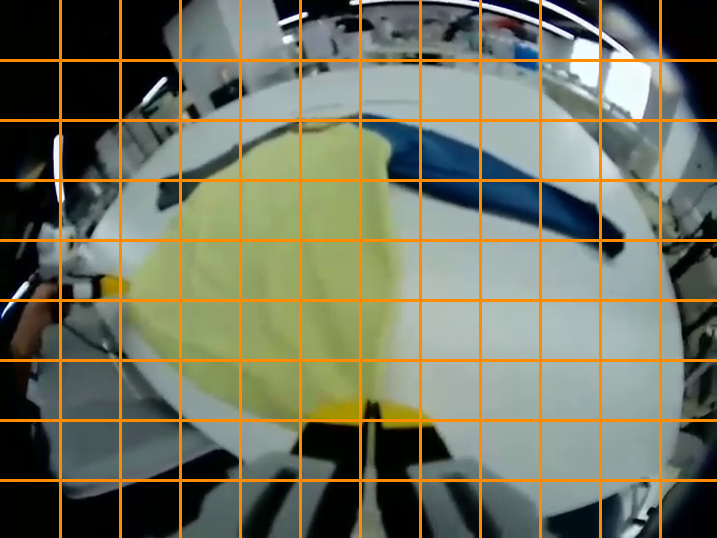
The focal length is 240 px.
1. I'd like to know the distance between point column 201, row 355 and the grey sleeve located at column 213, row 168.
36.9 centimeters
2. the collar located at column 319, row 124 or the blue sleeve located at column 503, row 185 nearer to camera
the blue sleeve
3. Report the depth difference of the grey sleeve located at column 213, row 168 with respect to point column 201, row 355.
17.2 centimeters
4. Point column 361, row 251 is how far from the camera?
18.5 centimeters
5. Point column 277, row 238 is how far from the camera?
20.9 centimeters
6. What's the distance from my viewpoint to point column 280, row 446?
12.4 centimeters
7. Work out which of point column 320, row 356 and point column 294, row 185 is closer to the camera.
point column 320, row 356
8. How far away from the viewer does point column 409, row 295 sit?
16.3 centimeters
